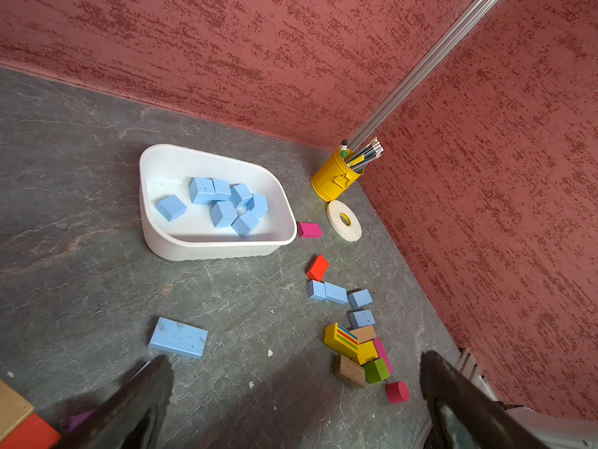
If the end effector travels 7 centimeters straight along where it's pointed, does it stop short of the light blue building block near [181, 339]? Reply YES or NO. YES
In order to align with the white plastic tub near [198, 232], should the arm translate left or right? Left
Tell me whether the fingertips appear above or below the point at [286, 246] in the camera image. Below
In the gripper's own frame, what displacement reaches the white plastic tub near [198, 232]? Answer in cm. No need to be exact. Left 15 centimeters / down 11 centimeters / forward 29 centimeters
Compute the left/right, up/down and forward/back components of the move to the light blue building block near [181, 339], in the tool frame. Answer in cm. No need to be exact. Left 14 centimeters / down 16 centimeters / forward 15 centimeters
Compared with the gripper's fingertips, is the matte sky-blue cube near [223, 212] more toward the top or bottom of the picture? Top
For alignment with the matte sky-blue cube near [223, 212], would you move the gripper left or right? Left
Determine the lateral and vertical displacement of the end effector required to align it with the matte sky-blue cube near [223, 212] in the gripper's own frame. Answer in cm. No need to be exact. Left 12 centimeters / down 8 centimeters
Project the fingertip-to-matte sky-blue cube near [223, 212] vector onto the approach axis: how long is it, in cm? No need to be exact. 31 centimeters
